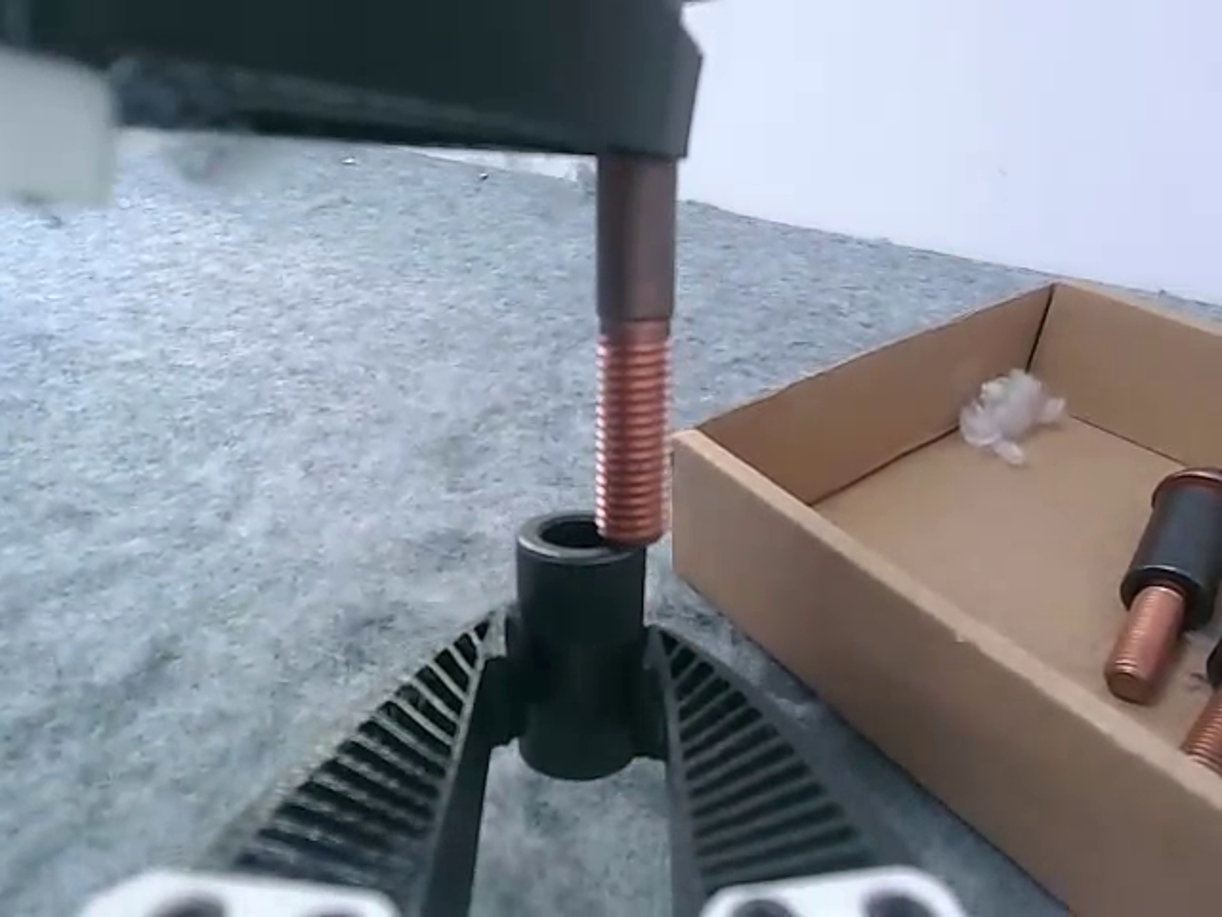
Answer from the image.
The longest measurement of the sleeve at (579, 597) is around 37 millimeters.
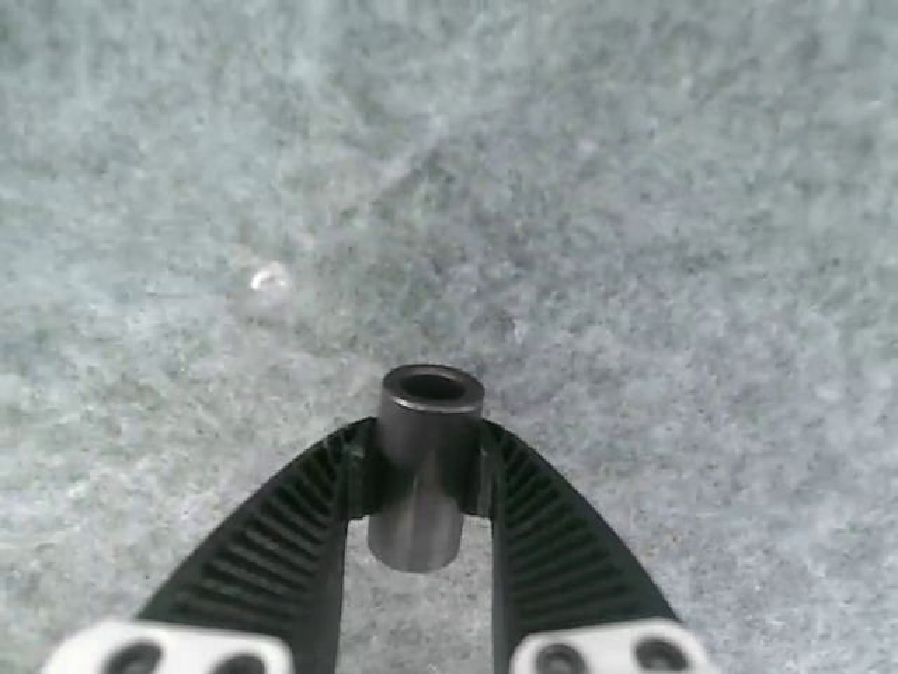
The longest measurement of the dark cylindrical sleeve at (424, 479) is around 39 millimeters.
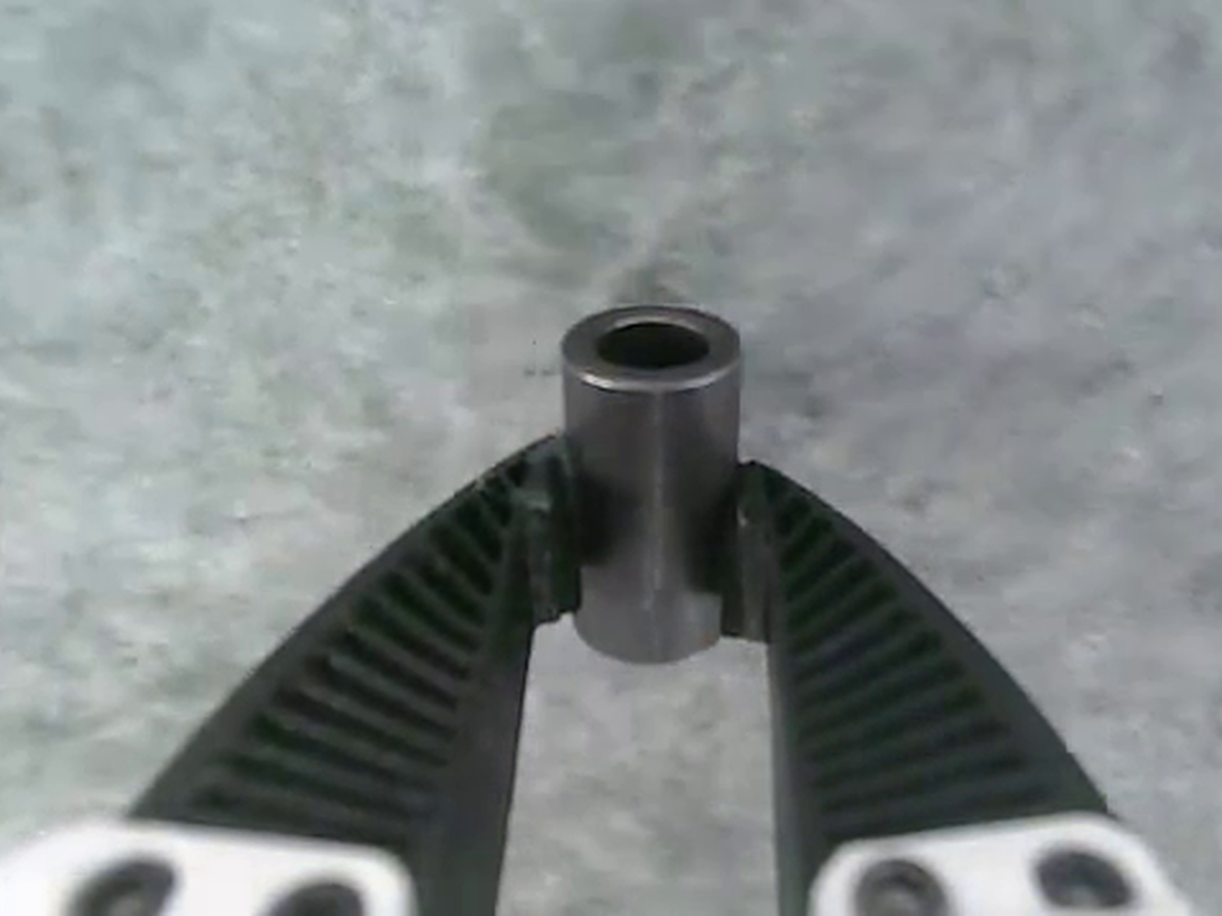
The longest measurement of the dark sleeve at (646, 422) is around 38 millimeters.
